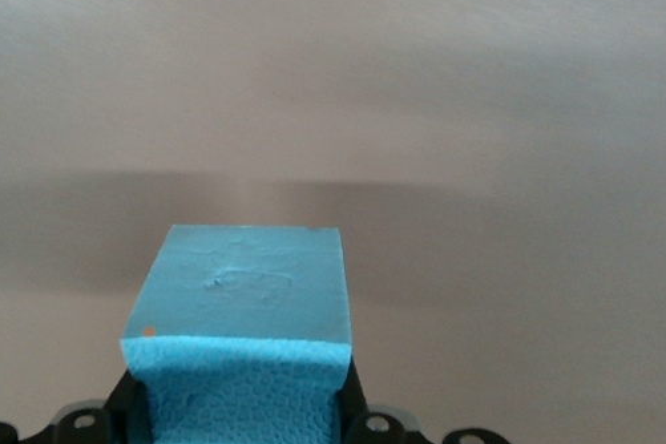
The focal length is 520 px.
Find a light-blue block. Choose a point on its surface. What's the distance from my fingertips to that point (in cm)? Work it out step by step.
Where the fingertips would meet: at (244, 393), depth ≈ 16.4 cm
Light-blue block: at (238, 335), depth ≈ 12.6 cm
Forward = object depth − fingertip depth = 12.6 − 16.4 = -3.8 cm
Right of the fingertips ≈ 0.1 cm
Down from the fingertips ≈ -2.9 cm
Straight-line distance = √(forward² + right² + down²) = √((-3.8)² + 0.1² + (-2.9)²) = 4.8 cm
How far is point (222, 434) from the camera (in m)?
0.138
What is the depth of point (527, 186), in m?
0.283
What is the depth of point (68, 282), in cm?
29.2
